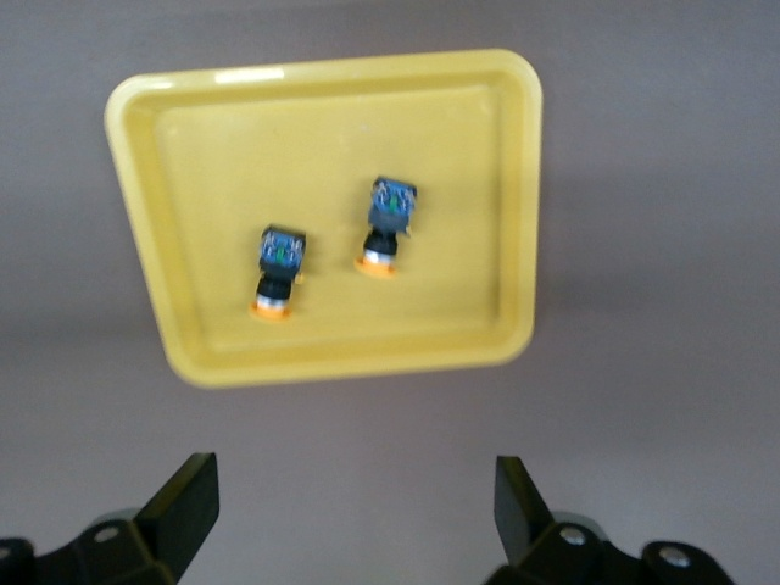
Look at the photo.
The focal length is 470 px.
Query: How far apart are the jaw tips and the yellow tray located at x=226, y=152?
Result: I'd put it at 31.9 cm.
